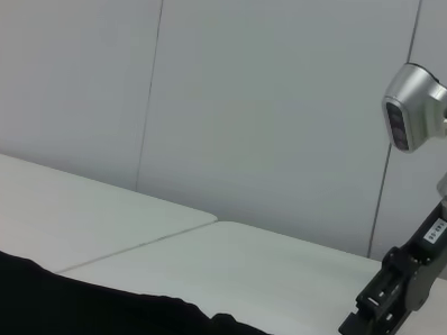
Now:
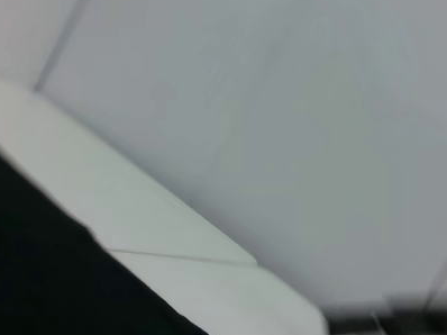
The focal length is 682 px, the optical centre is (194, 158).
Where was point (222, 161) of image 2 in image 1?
[149, 136]
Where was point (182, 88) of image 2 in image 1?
[83, 81]
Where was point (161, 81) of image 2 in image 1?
[60, 83]
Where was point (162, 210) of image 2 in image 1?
[107, 207]
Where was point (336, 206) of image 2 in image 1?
[269, 136]
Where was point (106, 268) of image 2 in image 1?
[59, 291]
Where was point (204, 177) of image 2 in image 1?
[138, 157]
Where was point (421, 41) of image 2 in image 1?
out of view
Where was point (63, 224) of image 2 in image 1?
[3, 266]
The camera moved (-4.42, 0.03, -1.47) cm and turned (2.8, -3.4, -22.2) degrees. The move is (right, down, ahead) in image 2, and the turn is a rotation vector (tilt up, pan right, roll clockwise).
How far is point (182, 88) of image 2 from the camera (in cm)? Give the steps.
Same point in image 1: (83, 81)
Lens distortion: small
Corrected for the turn = (83, 81) rotated by (-2.8, 3.4, 22.2) degrees = (154, 86)
Shift in x = 154 − 182 = -28 px
Pixels from centre = 154 − 194 = -40 px
Depth = (focal length × move right − pixels from centre × move ahead) / shift = (682 × (-4.42) − (-40) × (-1.47)) / (-28) = (-3014.44 − 58.8) / (-28) = -3073.24 / (-28) = 109.8 cm
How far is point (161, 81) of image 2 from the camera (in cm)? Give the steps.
Same point in image 1: (60, 83)
Lens distortion: small
Corrected for the turn = (60, 83) rotated by (-2.8, 3.4, 22.2) degrees = (133, 80)
Shift in x = 133 − 161 = -28 px
Pixels from centre = 133 − 194 = -61 px
Depth = (focal length × move right − pixels from centre × move ahead) / shift = (682 × (-4.42) − (-61) × (-1.47)) / (-28) = (-3014.44 − 89.67) / (-28) = -3104.11 / (-28) = 110.9 cm
